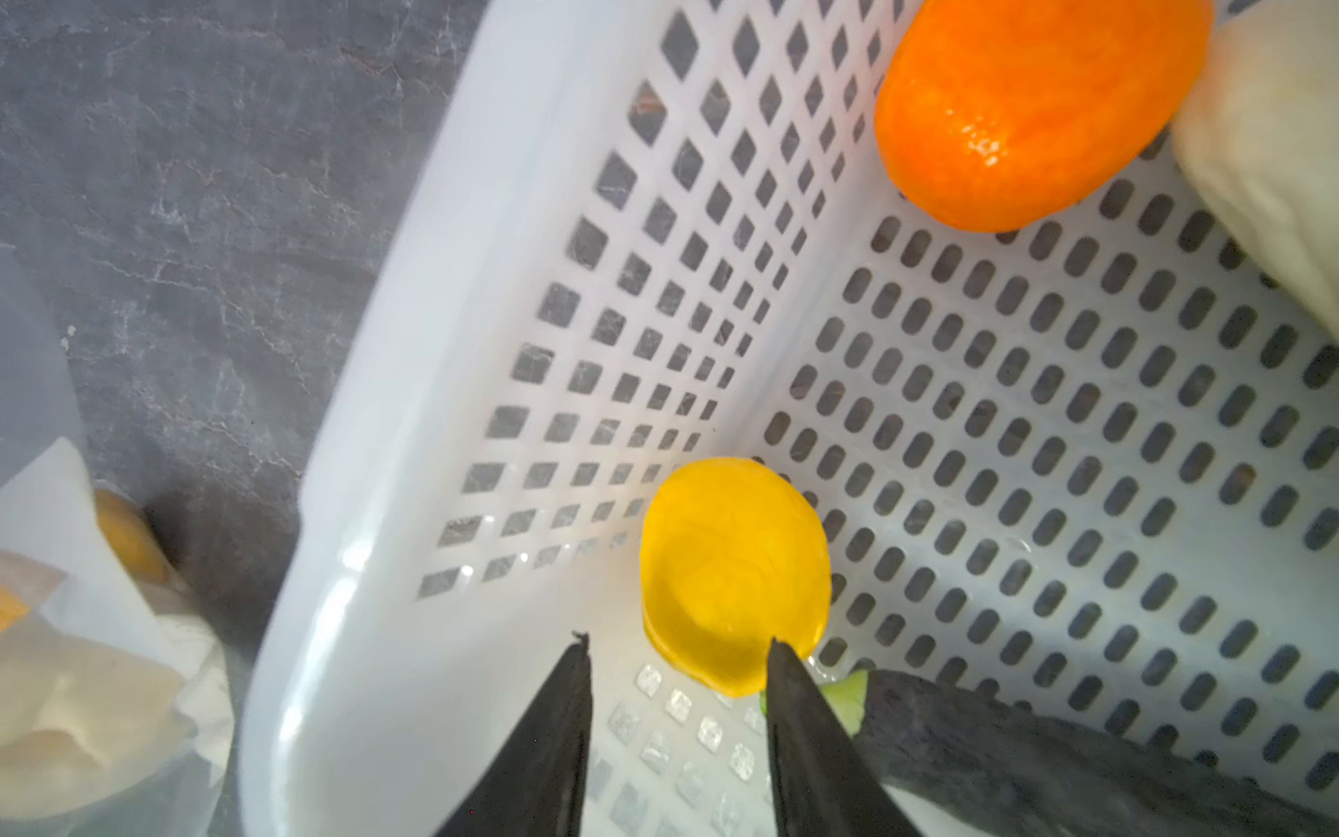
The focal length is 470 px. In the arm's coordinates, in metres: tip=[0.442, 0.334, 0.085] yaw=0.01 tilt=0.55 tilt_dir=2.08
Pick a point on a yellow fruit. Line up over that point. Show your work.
Yellow fruit: at (736, 572)
Spot straight below the gripper: (686, 643)
Gap right in the picture: about 0.011 m
Gap up in the picture: about 0.015 m
Picture right, in the arm's axes = (cos(yaw), sin(yaw)) = (cos(0.01), sin(0.01)) = (1.000, 0.010)
Picture up, in the arm's axes = (-sin(yaw), cos(yaw)) = (-0.010, 1.000)
Move = gap right * picture right + gap up * picture up = 0.011 * (1.000, 0.010) + 0.015 * (-0.010, 1.000) = (0.011, 0.015) m
Goal = tip + move = (0.442, 0.334) + (0.011, 0.015) = (0.453, 0.349) m
Distance to move = sqrt(0.011^2 + 0.015^2) = 0.019 m
Lined up before moving (within 0.02 m)? 0.019 < 0.02, so yes
